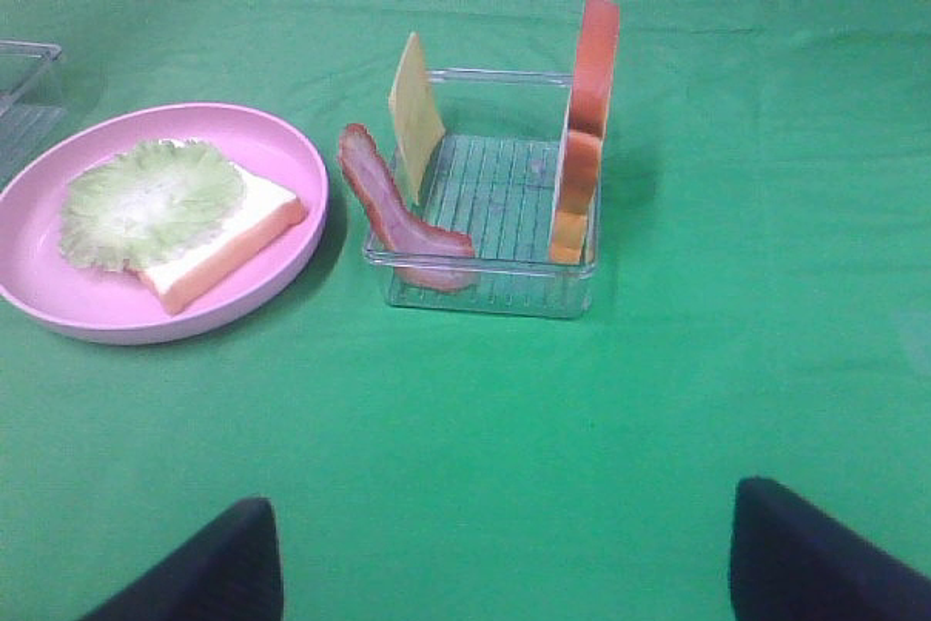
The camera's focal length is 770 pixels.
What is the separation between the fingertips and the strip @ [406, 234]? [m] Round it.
0.35 m.
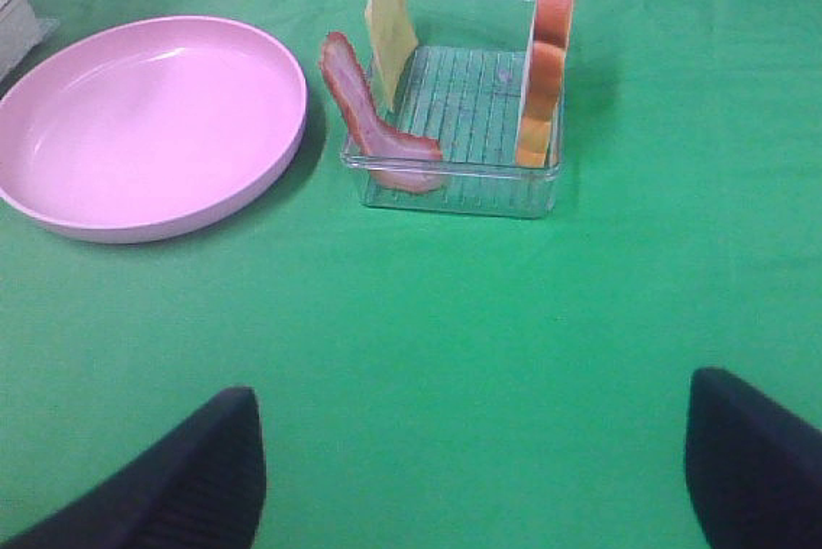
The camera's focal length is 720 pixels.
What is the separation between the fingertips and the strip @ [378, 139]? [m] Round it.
0.35 m.
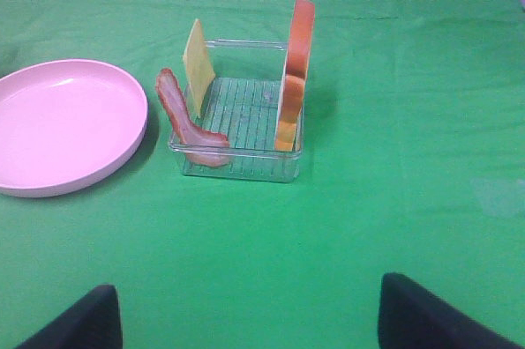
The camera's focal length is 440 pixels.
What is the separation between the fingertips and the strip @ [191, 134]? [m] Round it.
0.35 m.
